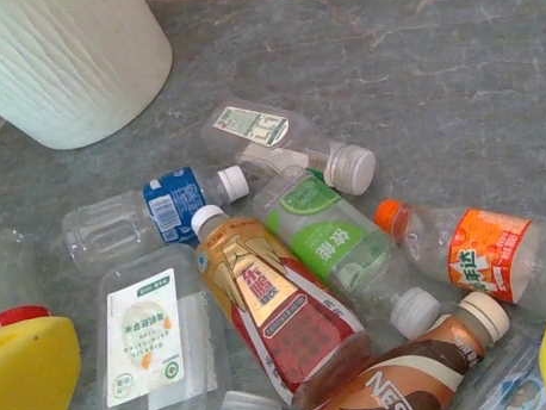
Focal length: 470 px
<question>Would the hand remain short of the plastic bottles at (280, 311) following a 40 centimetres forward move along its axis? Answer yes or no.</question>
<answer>No</answer>
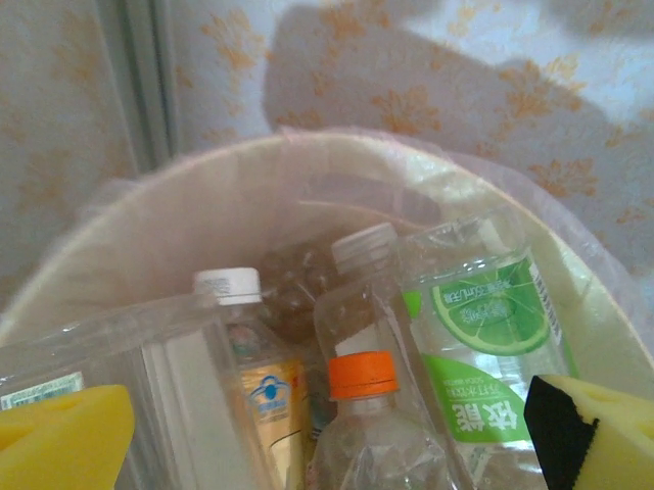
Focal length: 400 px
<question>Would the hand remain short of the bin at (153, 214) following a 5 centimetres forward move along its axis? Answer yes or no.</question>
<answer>Yes</answer>
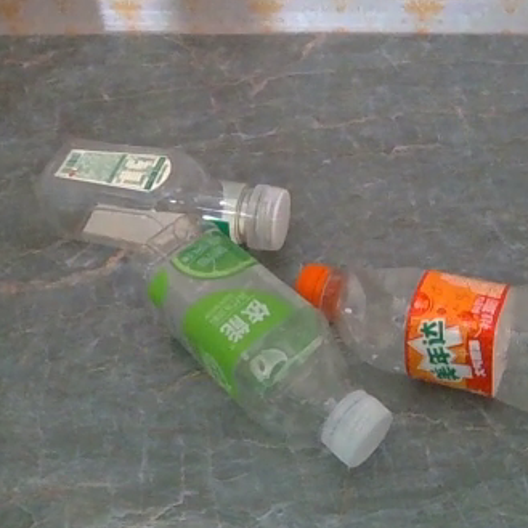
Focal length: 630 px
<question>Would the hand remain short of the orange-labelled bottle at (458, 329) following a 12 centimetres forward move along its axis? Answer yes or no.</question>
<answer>Yes</answer>
